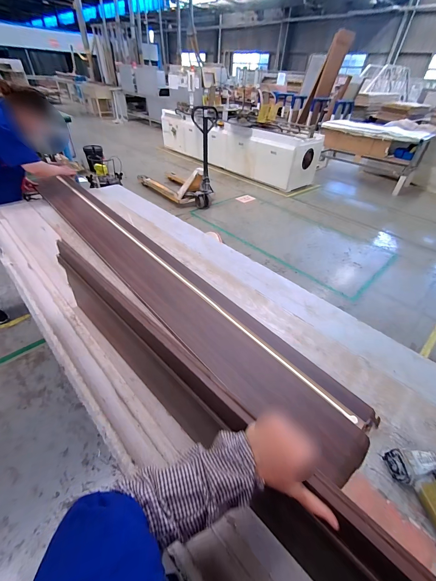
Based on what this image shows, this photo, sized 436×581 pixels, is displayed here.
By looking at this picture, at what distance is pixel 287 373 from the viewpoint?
72.1cm

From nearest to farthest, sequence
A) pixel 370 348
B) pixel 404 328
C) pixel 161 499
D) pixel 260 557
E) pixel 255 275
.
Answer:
pixel 161 499 < pixel 260 557 < pixel 370 348 < pixel 255 275 < pixel 404 328

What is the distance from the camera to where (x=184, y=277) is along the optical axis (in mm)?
1087

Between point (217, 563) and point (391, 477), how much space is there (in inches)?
17.15

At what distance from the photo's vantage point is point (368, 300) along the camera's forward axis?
2420 mm

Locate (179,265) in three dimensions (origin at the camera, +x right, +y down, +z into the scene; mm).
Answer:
(-178, -115, 1146)

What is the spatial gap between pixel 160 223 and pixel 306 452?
140.4 centimetres

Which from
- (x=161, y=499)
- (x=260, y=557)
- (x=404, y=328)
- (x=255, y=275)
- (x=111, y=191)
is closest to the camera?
(x=161, y=499)

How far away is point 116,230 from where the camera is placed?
4.555ft

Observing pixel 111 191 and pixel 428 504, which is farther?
pixel 111 191

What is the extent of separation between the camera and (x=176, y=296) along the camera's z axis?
3.176 ft

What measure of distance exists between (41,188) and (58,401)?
1.43m

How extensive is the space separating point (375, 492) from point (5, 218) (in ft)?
6.51

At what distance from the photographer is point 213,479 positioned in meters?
0.31

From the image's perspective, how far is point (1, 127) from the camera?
132.1 centimetres

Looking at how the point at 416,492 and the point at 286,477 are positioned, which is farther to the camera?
the point at 416,492

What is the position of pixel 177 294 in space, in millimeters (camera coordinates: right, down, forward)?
(-161, 16, 978)

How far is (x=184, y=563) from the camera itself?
42.6 centimetres

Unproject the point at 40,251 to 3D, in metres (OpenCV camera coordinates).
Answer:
(-0.869, -0.191, 1.206)

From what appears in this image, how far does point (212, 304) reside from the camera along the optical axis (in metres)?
0.94

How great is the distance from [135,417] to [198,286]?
53.9 cm

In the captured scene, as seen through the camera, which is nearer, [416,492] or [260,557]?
[260,557]

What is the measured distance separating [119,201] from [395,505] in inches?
74.83
